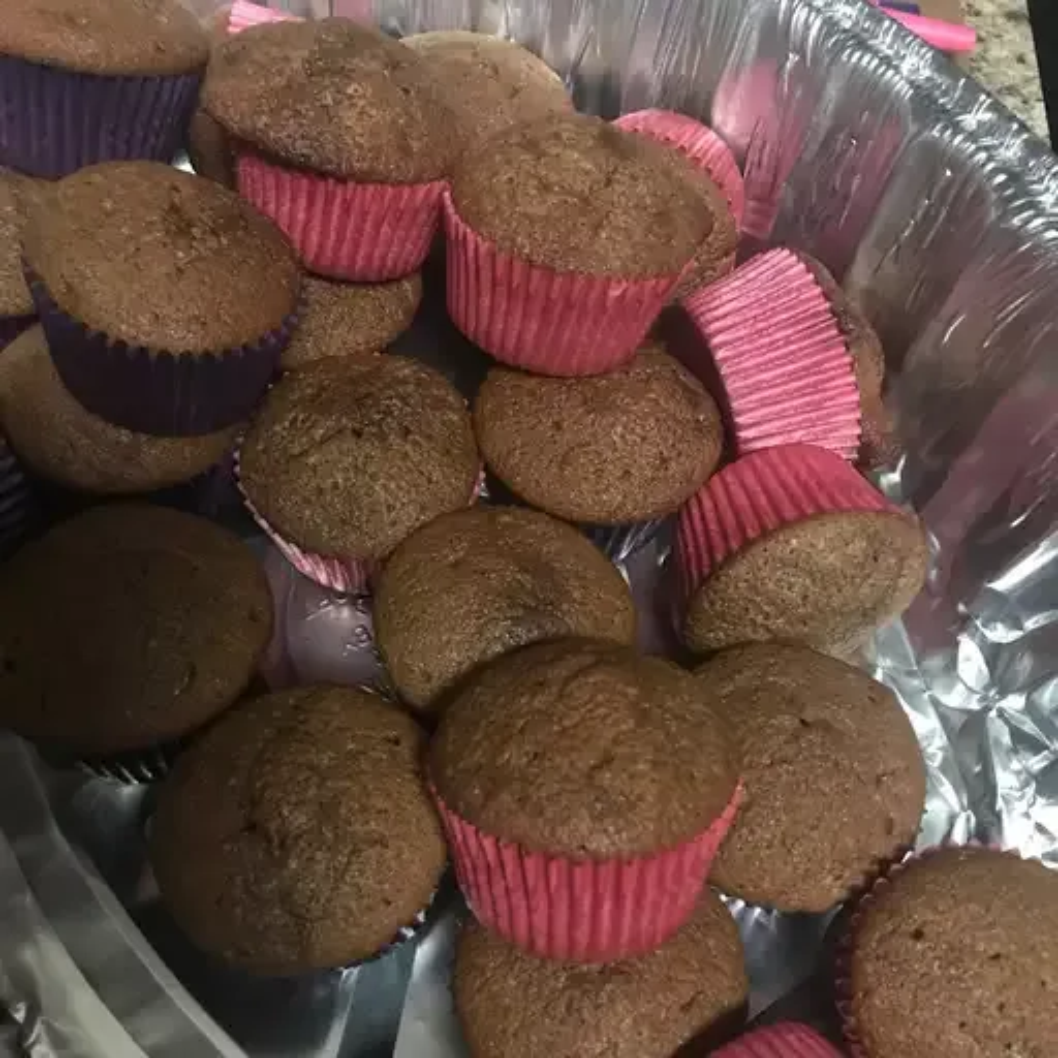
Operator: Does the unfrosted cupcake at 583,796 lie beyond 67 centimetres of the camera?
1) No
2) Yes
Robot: 1)
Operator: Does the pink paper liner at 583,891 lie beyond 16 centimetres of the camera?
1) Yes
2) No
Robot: 1)
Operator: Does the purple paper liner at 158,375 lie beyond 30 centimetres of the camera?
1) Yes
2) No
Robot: 1)
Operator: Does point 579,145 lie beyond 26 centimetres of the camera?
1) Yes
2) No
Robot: 1)
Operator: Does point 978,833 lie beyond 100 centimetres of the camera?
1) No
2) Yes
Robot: 1)
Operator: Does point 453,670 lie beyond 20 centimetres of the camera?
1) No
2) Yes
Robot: 2)
